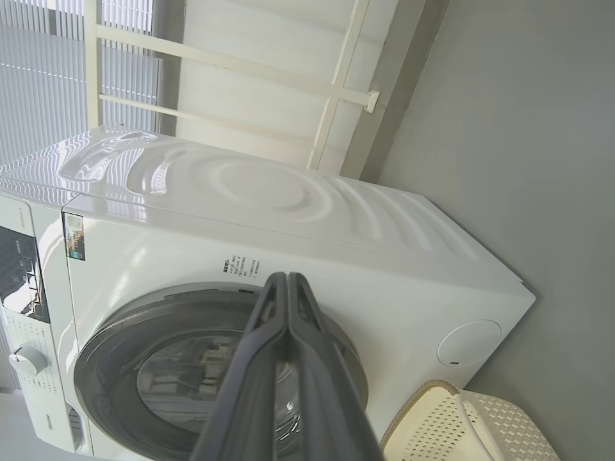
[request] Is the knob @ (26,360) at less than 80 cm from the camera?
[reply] Yes
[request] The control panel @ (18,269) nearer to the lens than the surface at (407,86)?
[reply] Yes
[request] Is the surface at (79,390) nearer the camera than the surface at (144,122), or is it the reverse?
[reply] The surface at (79,390)
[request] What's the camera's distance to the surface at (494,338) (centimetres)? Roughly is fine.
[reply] 51 cm
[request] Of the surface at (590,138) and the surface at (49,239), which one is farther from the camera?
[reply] The surface at (590,138)
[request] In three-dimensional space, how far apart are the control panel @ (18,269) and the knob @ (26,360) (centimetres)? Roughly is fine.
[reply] 17 cm
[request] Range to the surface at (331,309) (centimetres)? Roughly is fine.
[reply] 44 cm
